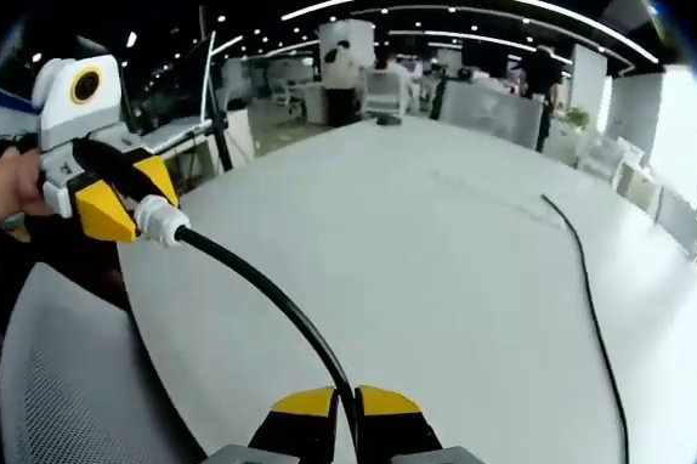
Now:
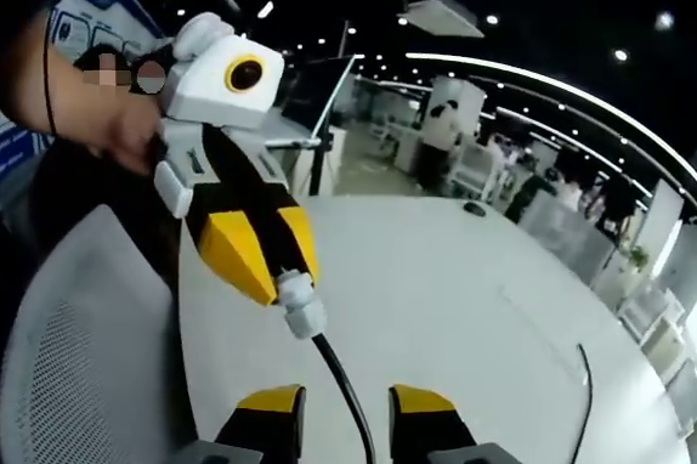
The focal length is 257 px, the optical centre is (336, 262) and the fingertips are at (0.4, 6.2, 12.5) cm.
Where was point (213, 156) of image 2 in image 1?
[80, 157]
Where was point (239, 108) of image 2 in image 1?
[92, 113]
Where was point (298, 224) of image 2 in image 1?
[152, 168]
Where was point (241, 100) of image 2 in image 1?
[90, 106]
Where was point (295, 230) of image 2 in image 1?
[150, 173]
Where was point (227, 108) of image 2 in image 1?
[83, 118]
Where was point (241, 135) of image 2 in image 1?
[104, 133]
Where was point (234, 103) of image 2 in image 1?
[87, 111]
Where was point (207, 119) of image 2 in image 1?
[72, 136]
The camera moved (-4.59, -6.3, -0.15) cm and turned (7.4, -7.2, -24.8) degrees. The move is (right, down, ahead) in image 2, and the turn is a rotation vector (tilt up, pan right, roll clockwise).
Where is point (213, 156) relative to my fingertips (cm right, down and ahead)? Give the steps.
Same point in image 1: (80, 157)
Lens distortion: too large to triangulate
Depth by eye ~ 14.3 cm
Right of the camera ~ -8.0 cm
Down from the camera ~ -6.9 cm
From the fingertips = (right, down, depth) - fingertips = (-8.0, -6.9, 14.3) - (0.4, 6.2, 12.5) = (-8.4, -13.1, 1.8) cm
Is that point where the fingertips would close? no
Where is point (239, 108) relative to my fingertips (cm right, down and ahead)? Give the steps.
Same point in image 1: (92, 113)
Lens distortion: too large to triangulate
Depth by eye ~ 14.6 cm
Right of the camera ~ -6.7 cm
Down from the camera ~ -10.7 cm
From the fingertips = (right, down, depth) - fingertips = (-6.7, -10.7, 14.6) - (0.4, 6.2, 12.5) = (-7.1, -16.9, 2.1) cm
Is that point where the fingertips would close? no
